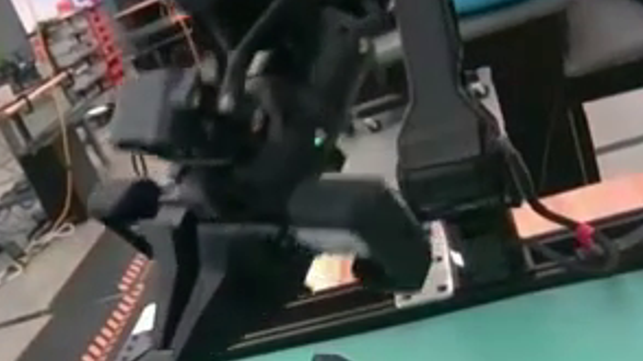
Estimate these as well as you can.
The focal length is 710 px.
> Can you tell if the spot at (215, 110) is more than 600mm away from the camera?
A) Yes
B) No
B
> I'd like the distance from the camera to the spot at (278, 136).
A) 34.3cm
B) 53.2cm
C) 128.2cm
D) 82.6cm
A
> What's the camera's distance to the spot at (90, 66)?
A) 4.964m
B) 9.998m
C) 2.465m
A
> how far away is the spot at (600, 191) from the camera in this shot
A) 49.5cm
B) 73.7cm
B
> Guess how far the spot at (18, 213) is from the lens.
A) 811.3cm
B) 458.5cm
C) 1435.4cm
B
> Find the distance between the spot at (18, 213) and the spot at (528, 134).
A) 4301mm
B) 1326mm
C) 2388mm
A
